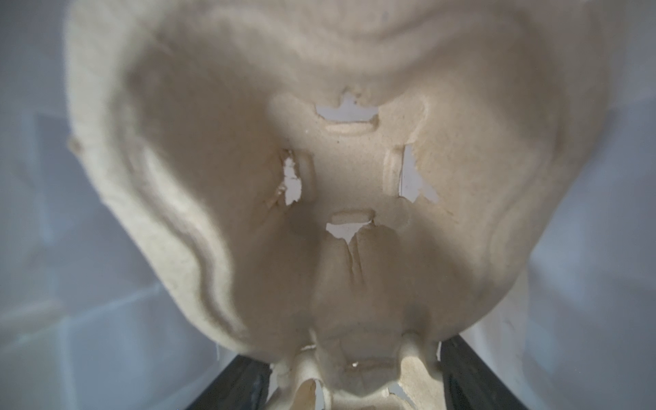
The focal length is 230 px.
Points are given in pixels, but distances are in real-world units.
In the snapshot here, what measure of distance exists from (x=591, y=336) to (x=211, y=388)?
40.5 centimetres

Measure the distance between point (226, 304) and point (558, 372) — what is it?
40.6cm

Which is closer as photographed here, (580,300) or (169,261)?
(169,261)

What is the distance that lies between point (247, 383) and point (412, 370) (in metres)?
0.05

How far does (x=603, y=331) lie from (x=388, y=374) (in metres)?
0.36

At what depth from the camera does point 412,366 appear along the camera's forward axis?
73mm

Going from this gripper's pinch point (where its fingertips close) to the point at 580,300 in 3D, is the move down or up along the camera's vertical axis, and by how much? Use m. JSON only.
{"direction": "down", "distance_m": 0.046}

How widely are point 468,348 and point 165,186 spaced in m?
0.09

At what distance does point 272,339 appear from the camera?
0.241ft

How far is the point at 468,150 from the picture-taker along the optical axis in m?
0.07

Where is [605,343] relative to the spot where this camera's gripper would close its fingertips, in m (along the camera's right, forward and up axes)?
(0.307, 0.178, -0.094)

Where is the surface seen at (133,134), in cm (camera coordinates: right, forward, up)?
(-4.3, 4.6, 1.5)

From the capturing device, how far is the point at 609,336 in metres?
0.27

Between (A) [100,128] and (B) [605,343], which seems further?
(B) [605,343]

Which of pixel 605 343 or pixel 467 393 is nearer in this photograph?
pixel 467 393

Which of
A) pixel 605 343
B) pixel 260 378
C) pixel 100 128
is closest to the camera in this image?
pixel 100 128

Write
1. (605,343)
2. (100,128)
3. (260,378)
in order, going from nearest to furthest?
(100,128) < (260,378) < (605,343)

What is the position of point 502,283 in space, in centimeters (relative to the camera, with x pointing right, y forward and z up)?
(4.6, 6.8, -1.9)

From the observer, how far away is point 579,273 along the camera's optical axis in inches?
10.64

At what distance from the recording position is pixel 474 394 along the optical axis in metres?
0.06

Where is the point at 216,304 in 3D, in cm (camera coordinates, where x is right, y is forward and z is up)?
(-3.7, 6.4, -2.4)

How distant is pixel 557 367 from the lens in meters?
0.29

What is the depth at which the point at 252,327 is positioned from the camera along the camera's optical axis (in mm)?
70

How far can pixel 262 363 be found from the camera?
0.08 metres

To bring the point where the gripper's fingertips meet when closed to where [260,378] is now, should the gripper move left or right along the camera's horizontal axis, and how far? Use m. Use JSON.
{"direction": "left", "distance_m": 0.030}

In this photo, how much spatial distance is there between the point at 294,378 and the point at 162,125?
7.5 cm

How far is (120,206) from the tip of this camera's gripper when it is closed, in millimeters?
84
